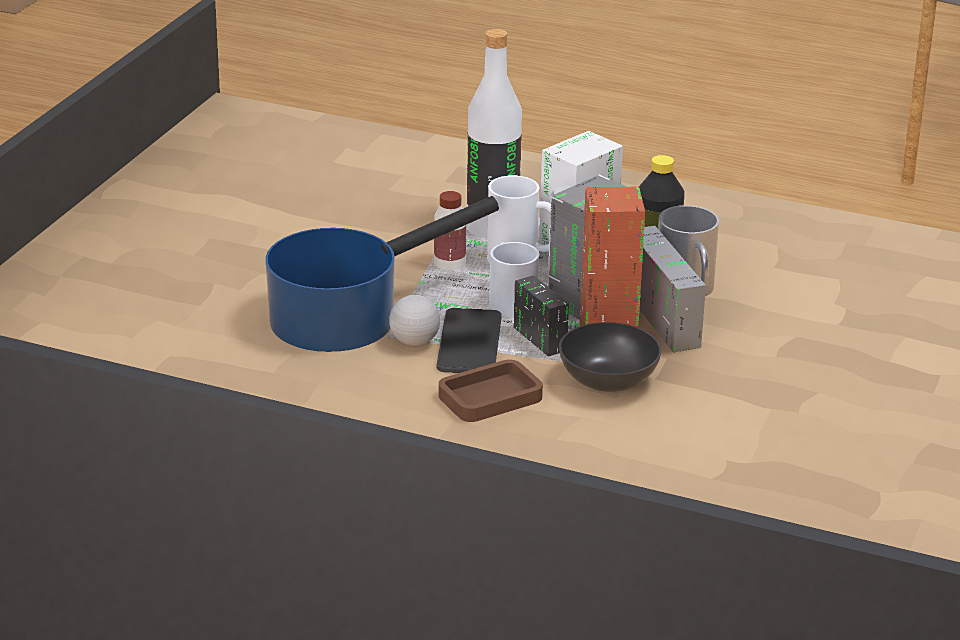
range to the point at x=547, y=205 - 3.01 meters
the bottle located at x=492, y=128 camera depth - 3.04 meters
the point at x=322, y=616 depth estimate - 2.40 meters
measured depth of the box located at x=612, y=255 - 2.79 meters
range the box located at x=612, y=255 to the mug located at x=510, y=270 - 0.17 meters
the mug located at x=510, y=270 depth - 2.90 meters
